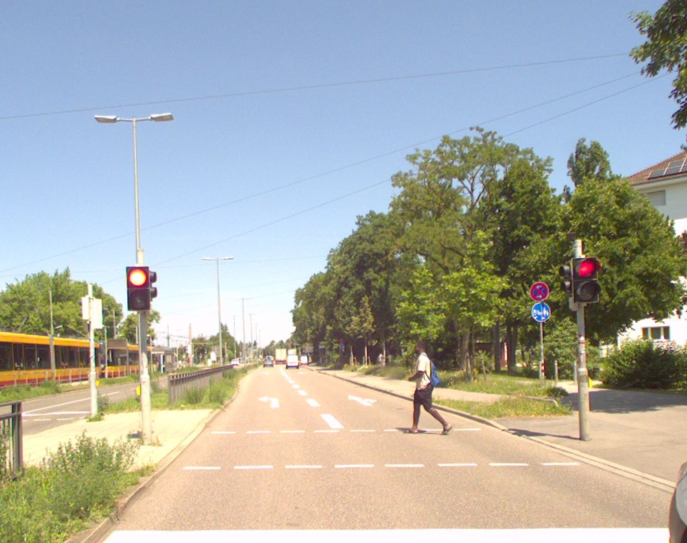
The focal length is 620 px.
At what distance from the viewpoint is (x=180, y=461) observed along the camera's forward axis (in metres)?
8.56

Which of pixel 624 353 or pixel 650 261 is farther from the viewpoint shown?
pixel 650 261

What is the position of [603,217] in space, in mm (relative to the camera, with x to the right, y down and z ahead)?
(12312, -2376, 32551)

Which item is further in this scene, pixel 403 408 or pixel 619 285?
pixel 619 285

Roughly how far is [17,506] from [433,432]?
29.0 ft

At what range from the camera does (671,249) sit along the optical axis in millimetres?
32328

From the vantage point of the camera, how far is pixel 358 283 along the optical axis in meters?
63.3

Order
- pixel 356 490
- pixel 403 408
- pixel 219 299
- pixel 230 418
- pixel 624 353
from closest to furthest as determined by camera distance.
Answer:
pixel 356 490 → pixel 230 418 → pixel 403 408 → pixel 624 353 → pixel 219 299

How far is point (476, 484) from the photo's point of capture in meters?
7.22

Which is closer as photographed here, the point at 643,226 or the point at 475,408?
the point at 475,408

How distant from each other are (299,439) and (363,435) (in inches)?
50.4

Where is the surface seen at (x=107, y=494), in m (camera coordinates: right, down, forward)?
(-2.27, 2.09, 5.48)

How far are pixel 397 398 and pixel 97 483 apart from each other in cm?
1716

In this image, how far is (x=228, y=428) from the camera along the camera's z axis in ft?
41.9

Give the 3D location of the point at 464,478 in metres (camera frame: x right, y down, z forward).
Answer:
(1.43, 2.51, 7.54)

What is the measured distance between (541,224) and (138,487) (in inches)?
1499

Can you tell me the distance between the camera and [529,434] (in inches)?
454

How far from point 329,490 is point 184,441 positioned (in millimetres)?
4666

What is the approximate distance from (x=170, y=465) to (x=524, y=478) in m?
4.65

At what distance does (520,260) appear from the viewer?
40.8 m

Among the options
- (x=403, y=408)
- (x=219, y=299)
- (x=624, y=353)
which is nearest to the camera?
(x=403, y=408)

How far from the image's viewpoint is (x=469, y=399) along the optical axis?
1897cm

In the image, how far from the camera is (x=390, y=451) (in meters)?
9.66
